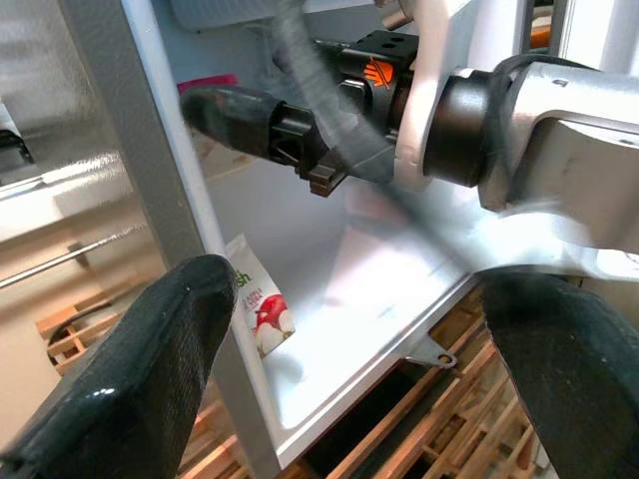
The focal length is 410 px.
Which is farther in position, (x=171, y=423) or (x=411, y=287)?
(x=411, y=287)

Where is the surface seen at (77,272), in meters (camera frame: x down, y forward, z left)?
(0.048, 0.577, 0.351)

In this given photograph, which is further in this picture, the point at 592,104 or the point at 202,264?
the point at 592,104

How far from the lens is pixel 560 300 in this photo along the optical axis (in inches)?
2.99

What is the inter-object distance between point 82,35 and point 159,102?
36mm

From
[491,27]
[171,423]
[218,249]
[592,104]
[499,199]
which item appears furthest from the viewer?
[491,27]

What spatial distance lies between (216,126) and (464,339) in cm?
34.8

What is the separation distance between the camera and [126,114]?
0.547 feet

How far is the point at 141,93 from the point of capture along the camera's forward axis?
168 mm

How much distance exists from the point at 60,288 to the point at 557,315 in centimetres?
64.9

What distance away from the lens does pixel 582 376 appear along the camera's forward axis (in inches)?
2.59

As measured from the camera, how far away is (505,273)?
0.095 m

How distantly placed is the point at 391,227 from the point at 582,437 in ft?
1.677

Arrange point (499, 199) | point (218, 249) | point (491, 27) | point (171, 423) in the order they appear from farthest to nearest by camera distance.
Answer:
point (491, 27) > point (218, 249) > point (499, 199) > point (171, 423)

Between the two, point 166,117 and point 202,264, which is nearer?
point 202,264

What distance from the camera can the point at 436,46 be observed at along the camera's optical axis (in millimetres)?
144

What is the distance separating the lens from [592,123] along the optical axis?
0.126m

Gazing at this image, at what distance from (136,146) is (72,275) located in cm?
49.7

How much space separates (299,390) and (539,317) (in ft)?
1.008

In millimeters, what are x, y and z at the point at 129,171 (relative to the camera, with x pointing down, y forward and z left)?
(-29, 175, 83)

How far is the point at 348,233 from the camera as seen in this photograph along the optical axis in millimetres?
570

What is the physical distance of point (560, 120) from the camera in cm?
12.9

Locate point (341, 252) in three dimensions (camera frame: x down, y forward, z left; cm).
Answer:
(1.8, 53.0, -2.5)
